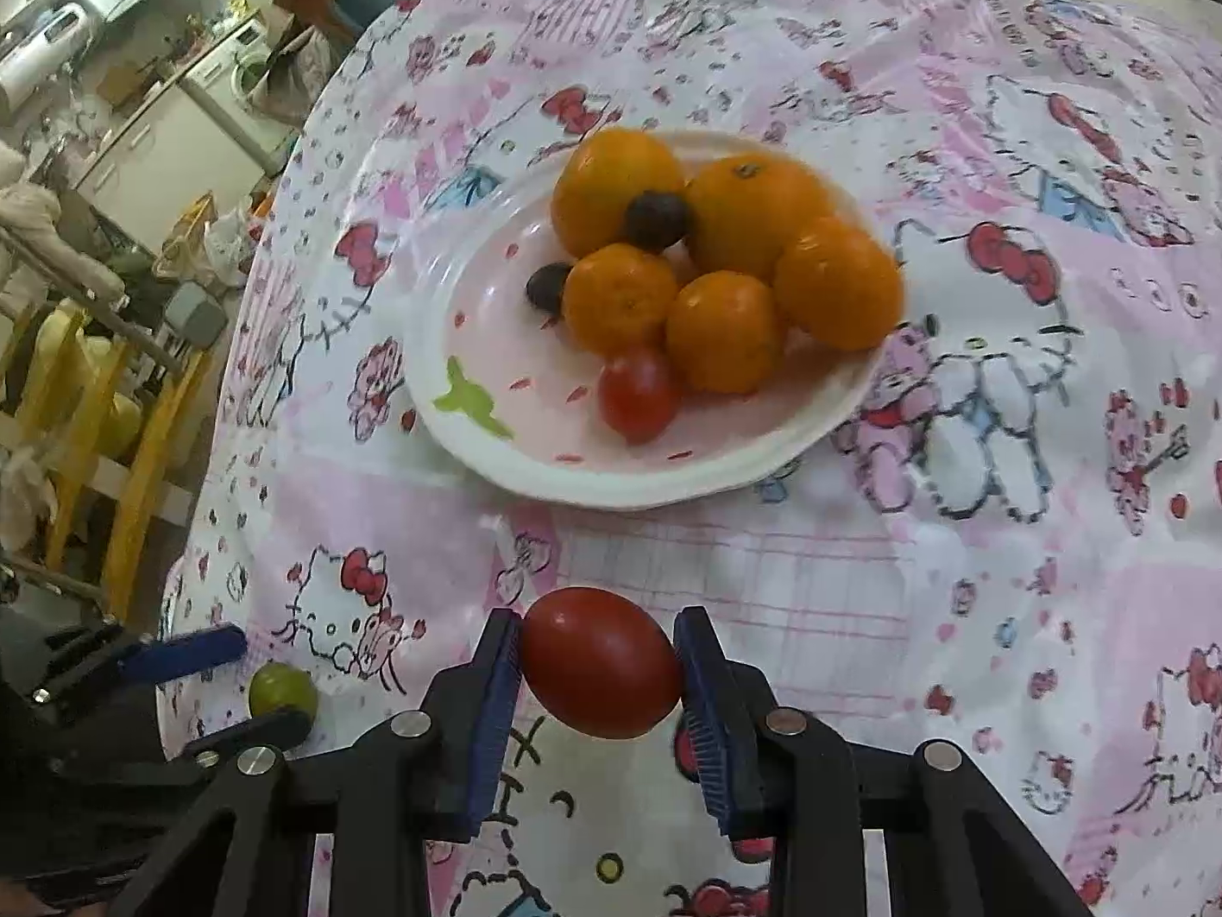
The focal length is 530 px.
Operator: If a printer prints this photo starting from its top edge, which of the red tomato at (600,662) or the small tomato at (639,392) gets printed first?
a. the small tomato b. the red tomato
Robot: a.
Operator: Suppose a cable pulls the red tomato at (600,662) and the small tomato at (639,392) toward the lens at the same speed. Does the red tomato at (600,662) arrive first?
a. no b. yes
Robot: b.
